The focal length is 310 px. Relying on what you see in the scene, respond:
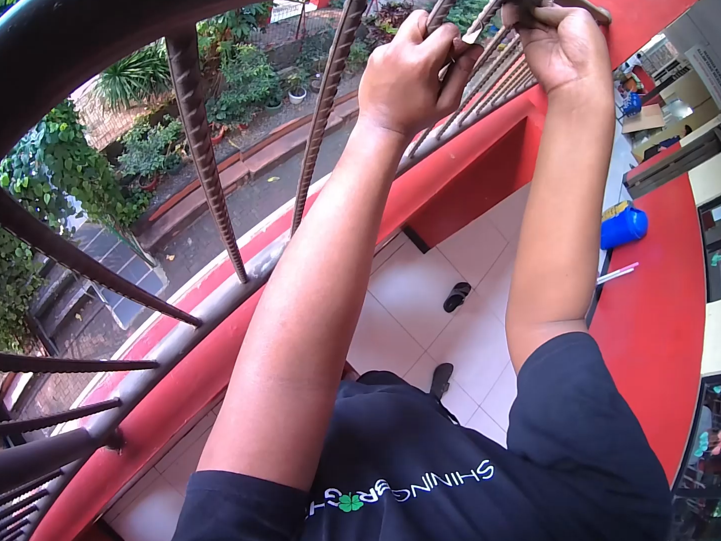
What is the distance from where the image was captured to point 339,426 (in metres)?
0.339

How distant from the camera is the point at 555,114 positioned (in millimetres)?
187

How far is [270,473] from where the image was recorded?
16.6 cm

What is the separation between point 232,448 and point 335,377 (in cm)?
10.0

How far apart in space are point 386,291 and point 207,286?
1.539 m

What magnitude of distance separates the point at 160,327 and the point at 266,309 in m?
0.391

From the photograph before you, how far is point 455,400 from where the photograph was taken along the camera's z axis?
1.792 meters

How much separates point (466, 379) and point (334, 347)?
1887 mm

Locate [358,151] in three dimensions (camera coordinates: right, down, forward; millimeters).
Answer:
(-3, -105, 259)

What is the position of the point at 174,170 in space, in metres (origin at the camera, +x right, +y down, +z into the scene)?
(-3.503, -1.830, 4.774)

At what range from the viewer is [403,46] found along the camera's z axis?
19.5 centimetres

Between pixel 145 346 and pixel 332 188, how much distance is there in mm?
468

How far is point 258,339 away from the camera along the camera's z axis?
214 mm

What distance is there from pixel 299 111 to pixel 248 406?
7172 mm

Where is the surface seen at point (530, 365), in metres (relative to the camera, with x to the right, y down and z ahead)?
(0.163, 0.093, 0.254)

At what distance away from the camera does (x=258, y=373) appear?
0.204 meters

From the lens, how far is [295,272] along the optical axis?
0.737 ft

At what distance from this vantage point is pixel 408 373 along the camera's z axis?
176.8 centimetres
